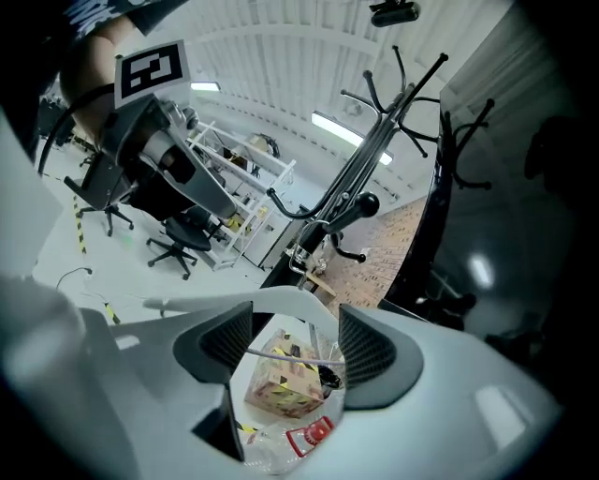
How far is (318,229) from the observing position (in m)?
0.231

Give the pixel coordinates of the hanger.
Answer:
[305,360]

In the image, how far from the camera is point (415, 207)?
4.569ft

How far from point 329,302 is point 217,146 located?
361.2cm

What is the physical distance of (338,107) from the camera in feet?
4.649

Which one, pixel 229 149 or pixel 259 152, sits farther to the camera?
pixel 229 149

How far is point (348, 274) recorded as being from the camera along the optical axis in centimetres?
206.9

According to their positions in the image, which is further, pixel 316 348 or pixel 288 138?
pixel 288 138

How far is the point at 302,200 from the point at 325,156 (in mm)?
1205

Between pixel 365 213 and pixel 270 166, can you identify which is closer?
pixel 365 213

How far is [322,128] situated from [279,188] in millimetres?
1221

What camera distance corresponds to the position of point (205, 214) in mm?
1412

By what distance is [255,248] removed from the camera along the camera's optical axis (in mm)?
3038

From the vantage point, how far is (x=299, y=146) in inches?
92.79

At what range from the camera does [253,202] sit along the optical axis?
1.832 metres

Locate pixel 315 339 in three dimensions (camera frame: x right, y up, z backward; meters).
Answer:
(0.240, -1.323, -1.542)

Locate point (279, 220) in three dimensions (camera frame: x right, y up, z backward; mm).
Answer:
(-389, 326, -3083)

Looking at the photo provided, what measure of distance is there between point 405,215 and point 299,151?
2.026 meters
